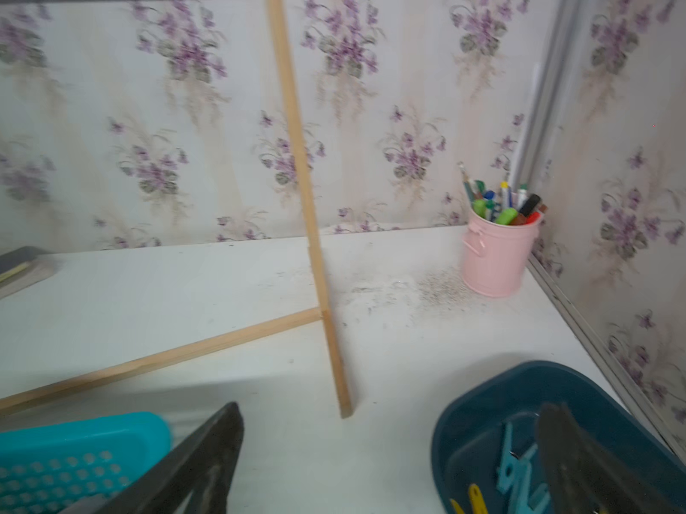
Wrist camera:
[INFO] the teal basket seen at <44, 479> left-right offset from the fingertips: Left: 24.3 cm.
[INFO] gripper approach offset of the teal basket seen at <44, 479>: 5.2 cm.
[INFO] Tool tip up/down in camera frame to the teal basket seen at <44, 479>: Down.
